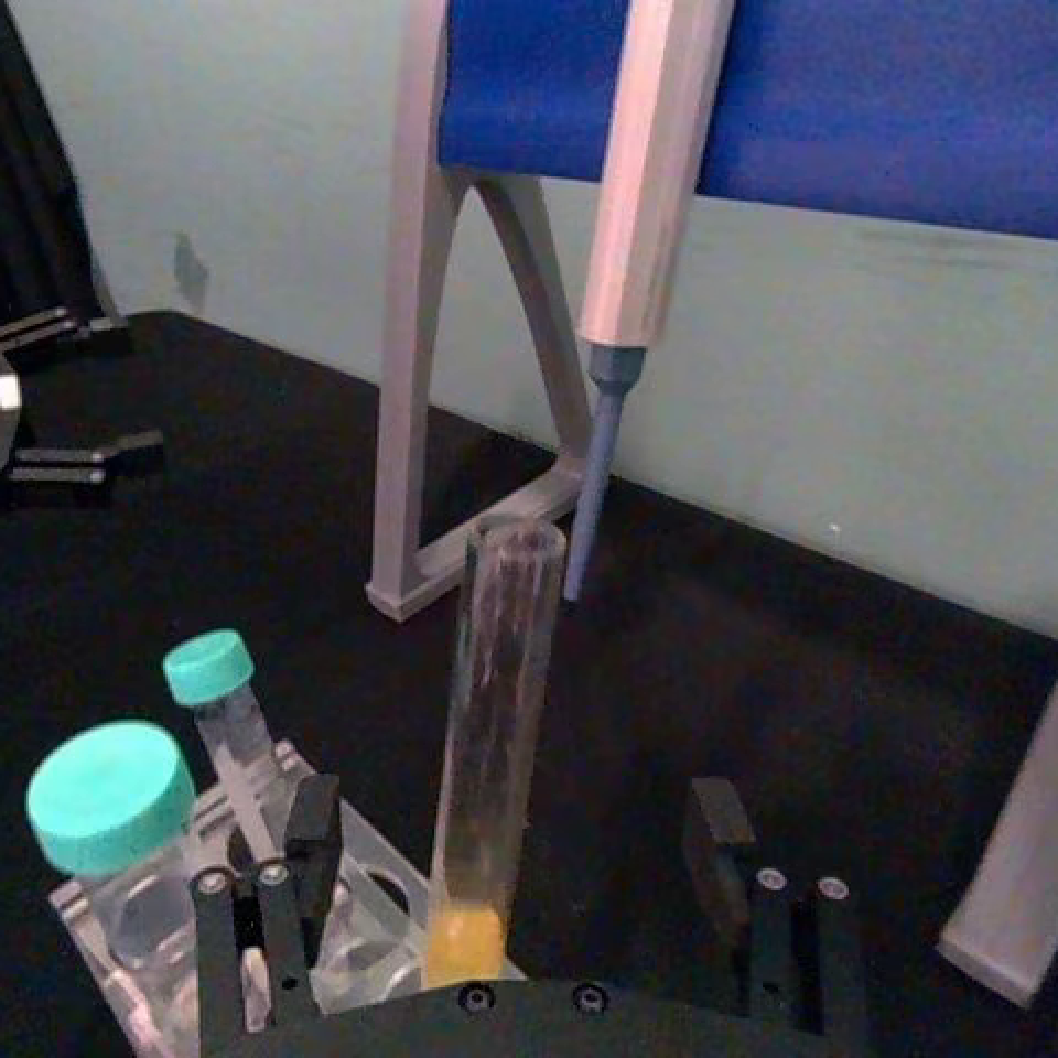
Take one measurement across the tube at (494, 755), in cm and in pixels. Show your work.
Actual span ≈ 1.7 cm
Endpoints: (446, 748), (531, 761)
Apparent span = √((531 - 446)² + (761 - 748)²) = 86 px
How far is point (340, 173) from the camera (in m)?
0.589
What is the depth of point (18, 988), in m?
0.284
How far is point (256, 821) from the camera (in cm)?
24.0
